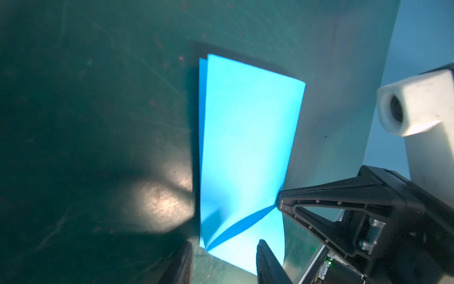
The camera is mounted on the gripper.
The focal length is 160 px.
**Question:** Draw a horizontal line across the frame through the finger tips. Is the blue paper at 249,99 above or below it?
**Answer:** The blue paper at 249,99 appears above the finger tips in the frame.

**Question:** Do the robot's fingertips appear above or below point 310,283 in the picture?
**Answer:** In the picture, the robot's fingertips are above point 310,283.

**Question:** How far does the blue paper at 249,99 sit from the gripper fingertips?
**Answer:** The gap is 8.0 centimetres.

